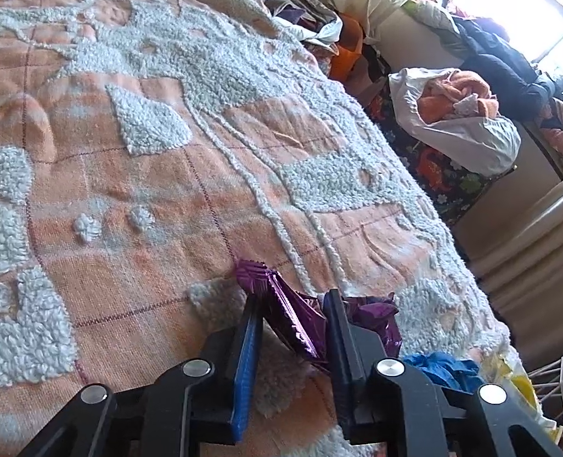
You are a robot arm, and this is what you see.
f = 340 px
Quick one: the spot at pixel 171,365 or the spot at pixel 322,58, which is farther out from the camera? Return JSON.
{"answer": "spot at pixel 322,58"}

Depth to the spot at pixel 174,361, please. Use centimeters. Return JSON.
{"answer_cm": 10.4}

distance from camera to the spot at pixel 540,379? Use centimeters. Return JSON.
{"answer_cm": 67.6}

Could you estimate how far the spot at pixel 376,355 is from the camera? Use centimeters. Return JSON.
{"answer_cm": 8.4}

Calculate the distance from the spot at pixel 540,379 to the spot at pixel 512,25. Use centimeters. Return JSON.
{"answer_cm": 188.6}

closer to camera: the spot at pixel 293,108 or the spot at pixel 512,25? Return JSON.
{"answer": "spot at pixel 293,108"}

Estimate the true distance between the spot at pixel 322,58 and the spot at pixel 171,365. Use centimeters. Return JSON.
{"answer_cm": 124.8}

